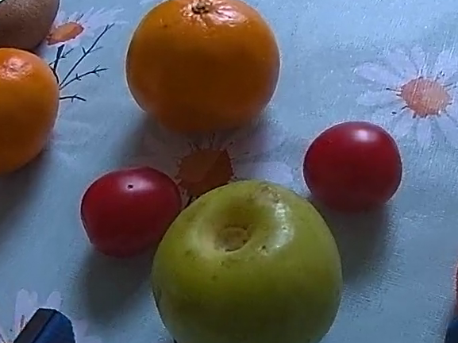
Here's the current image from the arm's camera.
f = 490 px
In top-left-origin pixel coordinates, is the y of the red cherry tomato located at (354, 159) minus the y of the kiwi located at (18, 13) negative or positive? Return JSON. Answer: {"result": "positive"}
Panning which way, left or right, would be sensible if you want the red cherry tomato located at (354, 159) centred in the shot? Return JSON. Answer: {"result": "right"}
